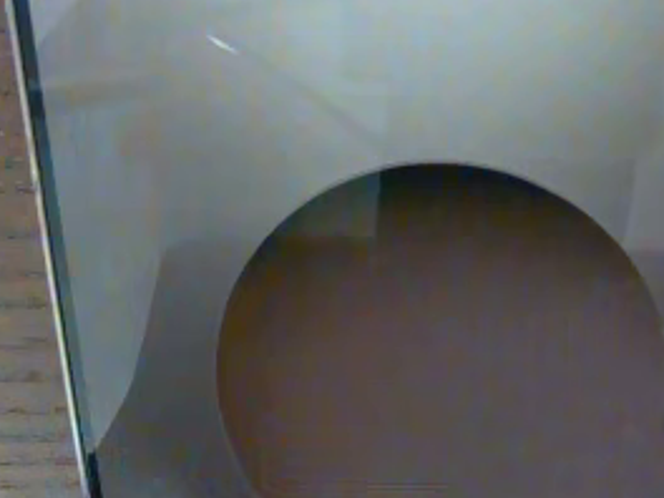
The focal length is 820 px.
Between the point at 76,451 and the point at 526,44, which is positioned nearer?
the point at 526,44

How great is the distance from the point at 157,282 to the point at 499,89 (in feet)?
0.131

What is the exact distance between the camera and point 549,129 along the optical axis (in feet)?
0.252

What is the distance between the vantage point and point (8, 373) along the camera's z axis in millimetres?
99

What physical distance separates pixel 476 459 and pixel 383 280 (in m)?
0.022

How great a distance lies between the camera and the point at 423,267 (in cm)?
8.2

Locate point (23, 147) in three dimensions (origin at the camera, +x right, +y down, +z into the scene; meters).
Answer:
(-0.032, -0.011, 0.091)

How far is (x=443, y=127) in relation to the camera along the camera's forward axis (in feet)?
0.257

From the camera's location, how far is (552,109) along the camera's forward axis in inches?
3.00

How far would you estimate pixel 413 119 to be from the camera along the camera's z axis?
7.9 centimetres

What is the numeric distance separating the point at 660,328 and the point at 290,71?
1.76 inches

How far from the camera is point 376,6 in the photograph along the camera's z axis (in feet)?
0.251

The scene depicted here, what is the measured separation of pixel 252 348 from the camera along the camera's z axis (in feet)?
0.287

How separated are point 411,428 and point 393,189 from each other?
2.6 cm

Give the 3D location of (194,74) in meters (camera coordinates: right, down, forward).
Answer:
(-0.013, -0.016, 0.081)

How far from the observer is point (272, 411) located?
89 millimetres

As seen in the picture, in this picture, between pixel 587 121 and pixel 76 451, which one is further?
pixel 76 451

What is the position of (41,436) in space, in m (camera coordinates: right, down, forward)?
(-0.033, 0.022, 0.100)

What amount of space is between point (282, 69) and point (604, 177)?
0.107 ft
